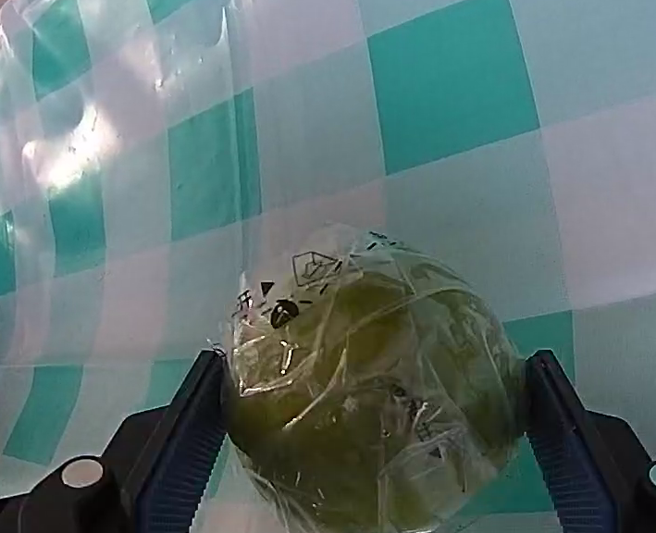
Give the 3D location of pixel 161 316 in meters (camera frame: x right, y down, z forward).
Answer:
(-0.076, 0.023, 0.253)

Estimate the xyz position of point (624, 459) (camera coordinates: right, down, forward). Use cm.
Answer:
(4.5, 3.1, 7.7)

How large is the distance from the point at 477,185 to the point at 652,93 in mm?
62

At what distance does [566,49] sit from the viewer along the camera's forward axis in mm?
159

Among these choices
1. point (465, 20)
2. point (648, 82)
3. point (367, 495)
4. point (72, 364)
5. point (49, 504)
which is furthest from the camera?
point (72, 364)

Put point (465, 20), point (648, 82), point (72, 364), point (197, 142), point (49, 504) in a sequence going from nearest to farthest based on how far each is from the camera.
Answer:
point (49, 504)
point (648, 82)
point (465, 20)
point (197, 142)
point (72, 364)

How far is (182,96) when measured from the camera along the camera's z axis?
26.2cm

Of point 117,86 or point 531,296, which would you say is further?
point 117,86

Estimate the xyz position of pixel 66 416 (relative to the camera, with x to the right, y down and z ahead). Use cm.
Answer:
(-13.1, 7.6, 25.7)

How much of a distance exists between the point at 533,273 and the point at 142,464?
0.398ft

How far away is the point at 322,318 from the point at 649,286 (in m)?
0.097

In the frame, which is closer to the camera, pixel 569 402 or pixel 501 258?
pixel 569 402

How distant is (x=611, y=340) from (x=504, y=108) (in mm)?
81

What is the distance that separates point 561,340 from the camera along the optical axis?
14.7 cm

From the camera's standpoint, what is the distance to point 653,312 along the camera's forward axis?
13.5 centimetres

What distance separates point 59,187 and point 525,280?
0.280 metres

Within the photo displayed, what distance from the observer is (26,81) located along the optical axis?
32.8cm

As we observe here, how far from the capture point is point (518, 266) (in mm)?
162

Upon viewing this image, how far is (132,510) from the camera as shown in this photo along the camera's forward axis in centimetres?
7.3

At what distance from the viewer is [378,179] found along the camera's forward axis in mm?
197

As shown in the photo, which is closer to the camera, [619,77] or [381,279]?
[381,279]

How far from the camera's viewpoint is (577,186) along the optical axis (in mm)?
154

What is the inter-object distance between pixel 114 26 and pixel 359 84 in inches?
6.48
